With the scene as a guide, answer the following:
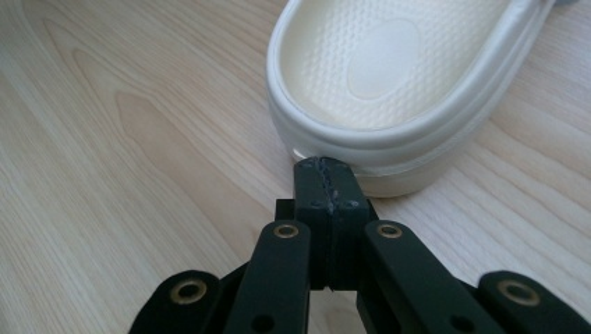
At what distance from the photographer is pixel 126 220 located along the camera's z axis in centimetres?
15.4

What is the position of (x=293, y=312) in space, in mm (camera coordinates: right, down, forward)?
(0, 24, 49)

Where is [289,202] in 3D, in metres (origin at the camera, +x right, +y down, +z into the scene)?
(-0.002, 0.011, 0.093)

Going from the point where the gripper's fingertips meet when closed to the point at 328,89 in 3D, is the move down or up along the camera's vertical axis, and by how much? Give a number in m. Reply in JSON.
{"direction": "up", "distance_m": 0.036}

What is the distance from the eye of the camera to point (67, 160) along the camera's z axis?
0.17m

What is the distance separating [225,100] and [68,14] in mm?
158

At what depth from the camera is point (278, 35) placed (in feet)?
0.38

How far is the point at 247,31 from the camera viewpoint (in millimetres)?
186

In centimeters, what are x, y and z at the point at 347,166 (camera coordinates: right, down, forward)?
(1.7, 0.0, 9.7)

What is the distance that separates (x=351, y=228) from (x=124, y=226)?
0.13m

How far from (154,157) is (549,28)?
21.5 cm

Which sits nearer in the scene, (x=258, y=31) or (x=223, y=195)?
(x=223, y=195)

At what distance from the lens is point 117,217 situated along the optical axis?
156 millimetres

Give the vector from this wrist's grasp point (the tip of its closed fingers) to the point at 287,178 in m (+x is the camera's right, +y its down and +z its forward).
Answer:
(-0.012, -0.001, 0.034)

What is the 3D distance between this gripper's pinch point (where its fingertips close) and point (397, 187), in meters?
0.03

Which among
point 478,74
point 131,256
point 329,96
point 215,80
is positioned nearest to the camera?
point 478,74

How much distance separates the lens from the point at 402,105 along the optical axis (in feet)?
0.33

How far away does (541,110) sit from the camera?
0.14m

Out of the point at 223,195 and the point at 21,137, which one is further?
the point at 21,137

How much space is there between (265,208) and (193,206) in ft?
0.12

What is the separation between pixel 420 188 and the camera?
132 millimetres

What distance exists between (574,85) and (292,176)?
0.448 ft

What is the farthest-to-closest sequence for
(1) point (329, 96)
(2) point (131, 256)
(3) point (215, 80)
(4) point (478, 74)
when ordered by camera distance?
(3) point (215, 80), (2) point (131, 256), (1) point (329, 96), (4) point (478, 74)

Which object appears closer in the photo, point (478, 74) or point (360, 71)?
point (478, 74)

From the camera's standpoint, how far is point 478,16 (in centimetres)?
10.0

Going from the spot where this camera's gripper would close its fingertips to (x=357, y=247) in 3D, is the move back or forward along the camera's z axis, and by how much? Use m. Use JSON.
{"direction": "back", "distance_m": 0.035}

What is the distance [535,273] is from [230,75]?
171mm
